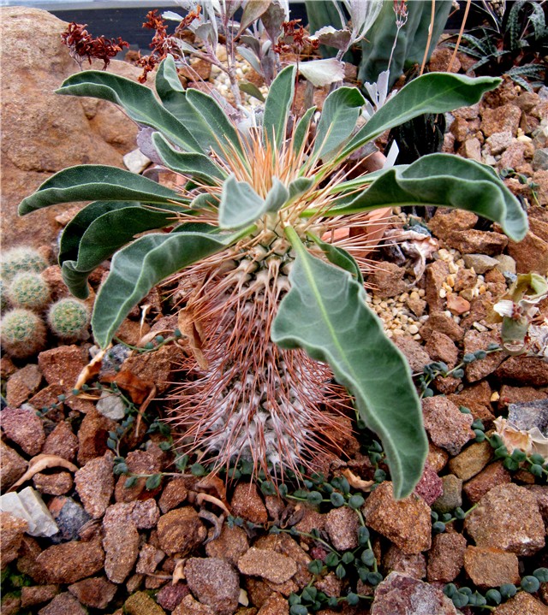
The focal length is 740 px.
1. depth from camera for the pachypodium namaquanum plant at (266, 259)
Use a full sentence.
The pachypodium namaquanum plant at (266, 259) is at a depth of 38.6 centimeters.
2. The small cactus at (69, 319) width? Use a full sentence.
Edge to edge, the small cactus at (69, 319) spans 3.1 centimeters.
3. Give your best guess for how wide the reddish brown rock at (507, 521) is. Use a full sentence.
Edge to edge, the reddish brown rock at (507, 521) spans 3.8 centimeters.
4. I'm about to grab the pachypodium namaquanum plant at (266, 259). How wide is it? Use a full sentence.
The width across the pachypodium namaquanum plant at (266, 259) works out to 27.5 centimeters.
